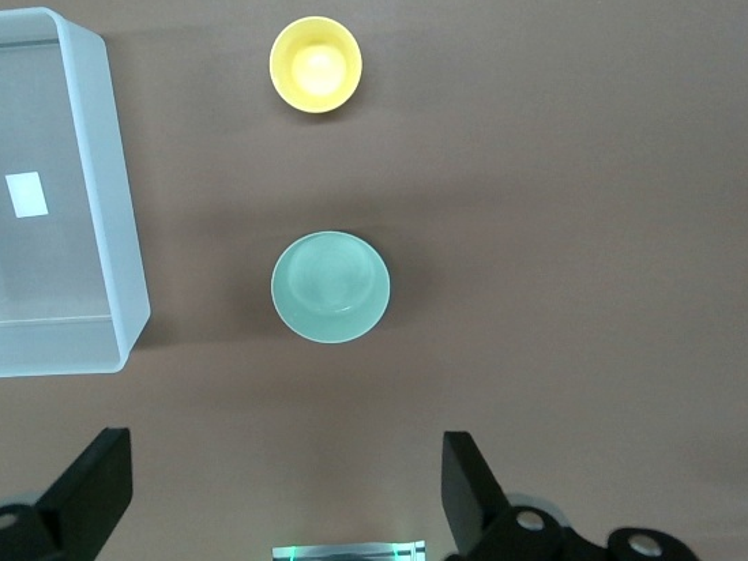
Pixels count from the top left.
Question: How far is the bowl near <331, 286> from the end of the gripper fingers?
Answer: 41.5 cm.

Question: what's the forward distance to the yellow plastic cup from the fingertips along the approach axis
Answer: 36.6 cm.

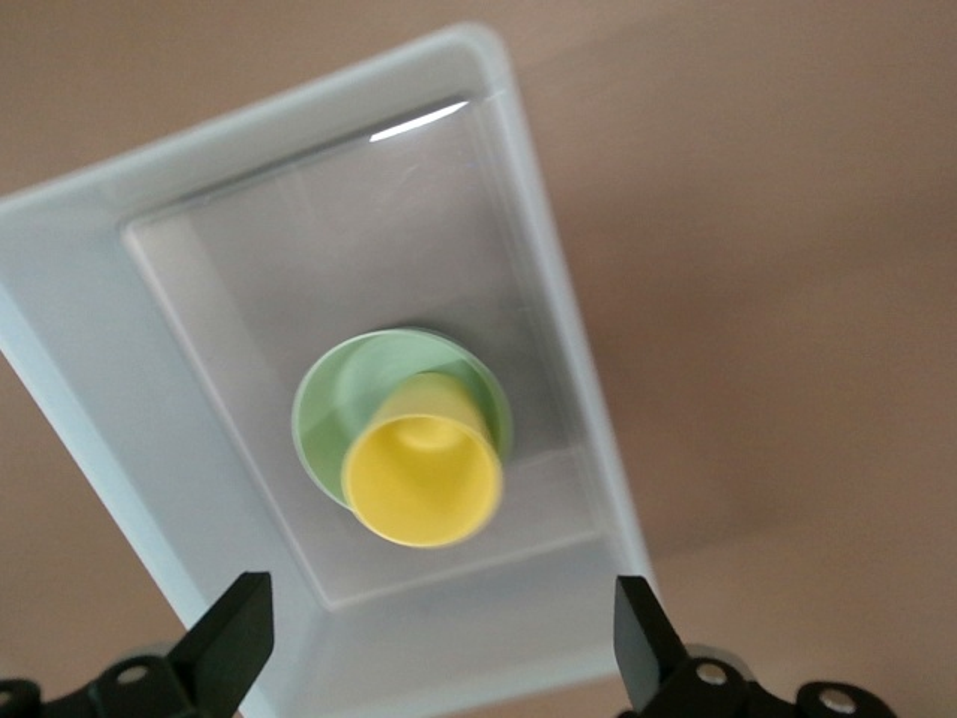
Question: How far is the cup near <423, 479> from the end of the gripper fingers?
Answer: 16.4 cm.

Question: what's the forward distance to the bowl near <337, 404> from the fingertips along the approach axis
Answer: 20.1 cm.

